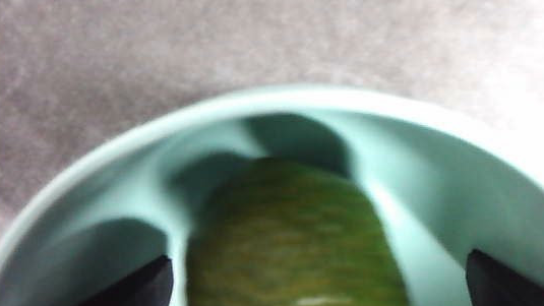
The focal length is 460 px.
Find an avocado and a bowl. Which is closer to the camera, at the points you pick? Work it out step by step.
Avocado: at (299, 293), depth ≈ 9.3 cm
Bowl: at (111, 164), depth ≈ 11.8 cm
Compare the depths: 9.3 < 11.8
Answer: avocado
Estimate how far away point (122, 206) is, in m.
0.12
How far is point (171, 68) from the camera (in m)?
0.12
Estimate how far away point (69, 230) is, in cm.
10.3
